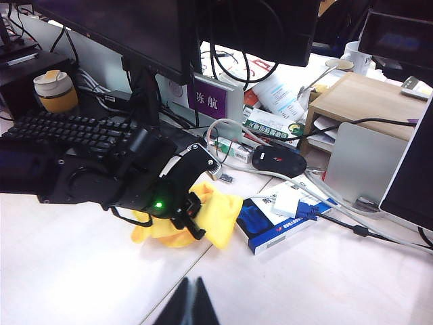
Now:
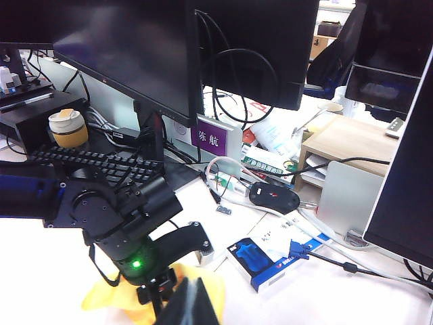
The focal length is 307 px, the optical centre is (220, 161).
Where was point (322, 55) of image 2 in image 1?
[329, 11]
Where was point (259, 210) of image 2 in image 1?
[263, 176]
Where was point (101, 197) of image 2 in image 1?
moved
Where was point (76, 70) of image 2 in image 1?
[62, 26]
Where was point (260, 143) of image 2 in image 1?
[263, 105]
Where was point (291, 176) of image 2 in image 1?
[297, 140]
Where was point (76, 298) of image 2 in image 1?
[68, 271]
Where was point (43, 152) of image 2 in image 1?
[31, 117]
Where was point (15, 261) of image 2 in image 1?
[4, 233]
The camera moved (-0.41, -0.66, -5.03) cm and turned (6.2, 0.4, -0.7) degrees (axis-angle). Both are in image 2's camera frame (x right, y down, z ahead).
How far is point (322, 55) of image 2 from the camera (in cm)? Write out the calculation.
Same point in image 1: (329, 11)
Lens distortion: small
Corrected for the turn = (329, 11) rotated by (-6.2, -0.4, 0.7) degrees = (323, 52)
Disparity in y = 52 − 55 = -3 px, too small to triangulate
Depth by eye ≈ 205.9 cm
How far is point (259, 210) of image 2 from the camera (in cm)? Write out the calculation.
Same point in image 1: (263, 176)
Lens distortion: small
Corrected for the turn = (263, 176) rotated by (-6.2, -0.4, 0.7) degrees = (261, 210)
Disparity in x = 261 − 259 = 2 px, too small to triangulate
Depth by eye ≈ 70.0 cm
